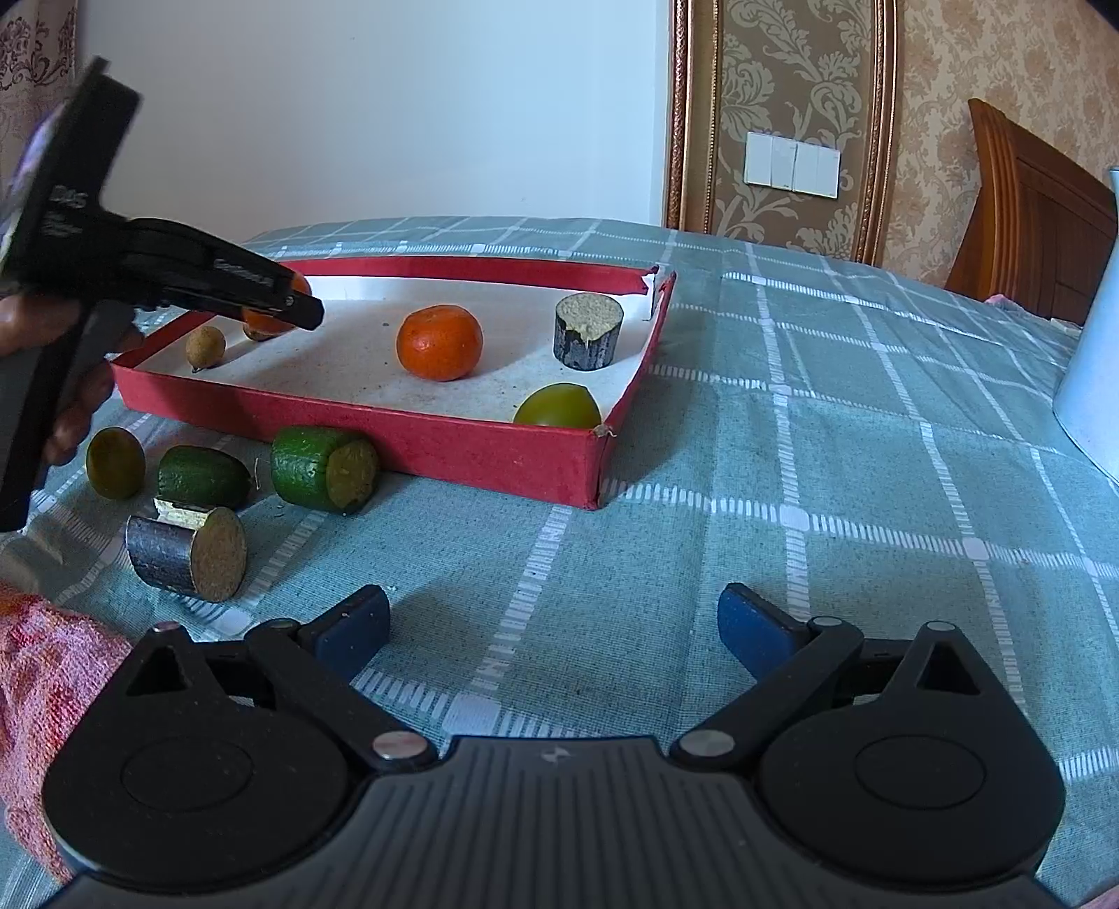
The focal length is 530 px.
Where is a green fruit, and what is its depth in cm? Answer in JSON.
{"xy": [568, 405], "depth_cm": 19.4}
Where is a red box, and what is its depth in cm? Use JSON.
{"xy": [538, 462], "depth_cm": 18.4}
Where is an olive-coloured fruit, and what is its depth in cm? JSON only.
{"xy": [114, 459], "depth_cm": 18.2}
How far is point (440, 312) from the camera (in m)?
0.260
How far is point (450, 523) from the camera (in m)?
0.190
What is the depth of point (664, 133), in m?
0.690
